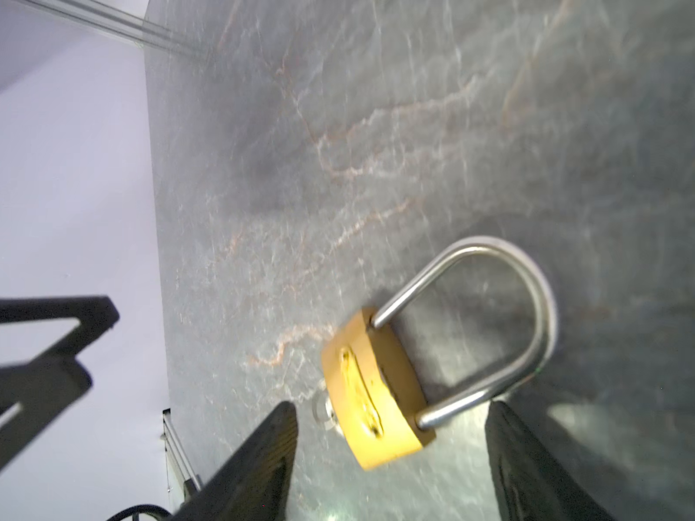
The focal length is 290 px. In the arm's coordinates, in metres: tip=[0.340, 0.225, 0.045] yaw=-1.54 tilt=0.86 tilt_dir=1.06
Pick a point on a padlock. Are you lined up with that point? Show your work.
Padlock: pixel (382, 413)
Where the gripper would land if lowered straight down: (443, 382)
Error right in the image ≈ -0.017 m
Error up in the image ≈ -0.011 m
Image right, in the arm's axes = (cos(yaw), sin(yaw)) = (cos(-1.54), sin(-1.54)) = (0.031, -1.000)
Image up, in the arm's axes = (-sin(yaw), cos(yaw)) = (1.000, 0.031)
Move = error right × image right + error up × image up = -0.017 × (0.031, -1.000) + (-0.011) × (1.000, 0.031) = (-0.012, 0.017) m
Goal = tip + move = (0.340, 0.225) + (-0.012, 0.017) = (0.328, 0.242) m
Distance to move = √((-0.012)² + 0.017²) = 0.021 m
Lined up (within 0.02 m)? 0.021 ≥ 0.02, so no
